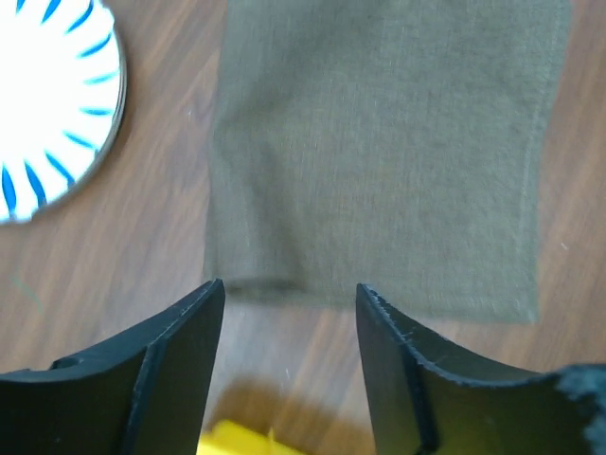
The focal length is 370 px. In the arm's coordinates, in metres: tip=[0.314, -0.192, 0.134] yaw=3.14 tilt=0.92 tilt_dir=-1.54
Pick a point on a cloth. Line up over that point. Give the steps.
Cloth: at (382, 123)
Going straight down, the gripper lands at: (301, 277)
Offset right in the image ≈ 0.059 m
Offset up in the image ≈ 0.112 m
Image right, in the arm's axes = (cos(yaw), sin(yaw)) = (cos(3.14), sin(3.14)) = (-1.000, 0.002)
Image up, in the arm's axes = (-sin(yaw), cos(yaw)) = (-0.002, -1.000)
Move = offset right × image right + offset up × image up = 0.059 × (-1.000, 0.002) + 0.112 × (-0.002, -1.000) = (-0.059, -0.112) m
Goal = tip + move = (0.314, -0.192) + (-0.059, -0.112) = (0.255, -0.304) m
Distance to move = √((-0.059)² + (-0.112)²) = 0.127 m
Lined up to begin with (within 0.02 m)? 0.127 ≥ 0.02, so no
